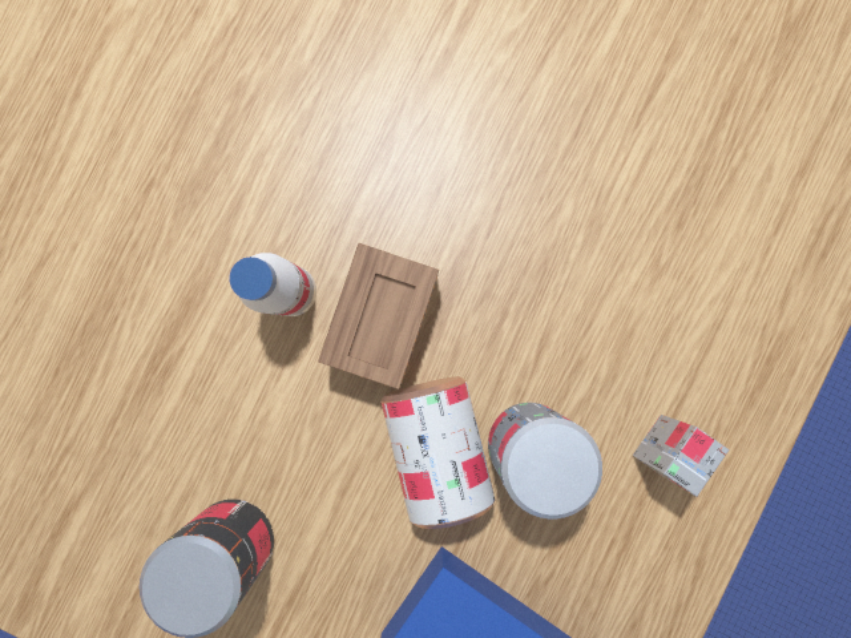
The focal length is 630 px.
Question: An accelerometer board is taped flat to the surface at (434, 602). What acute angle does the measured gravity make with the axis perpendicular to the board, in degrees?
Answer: 0 deg

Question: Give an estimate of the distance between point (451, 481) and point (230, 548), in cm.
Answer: 17.2 cm

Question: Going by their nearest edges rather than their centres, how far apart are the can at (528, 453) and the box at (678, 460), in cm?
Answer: 5.7 cm

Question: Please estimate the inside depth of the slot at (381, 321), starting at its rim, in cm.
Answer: 0.6 cm

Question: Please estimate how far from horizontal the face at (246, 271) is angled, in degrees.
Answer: 0 deg

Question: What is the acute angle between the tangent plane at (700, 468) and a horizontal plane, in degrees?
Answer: 0 deg

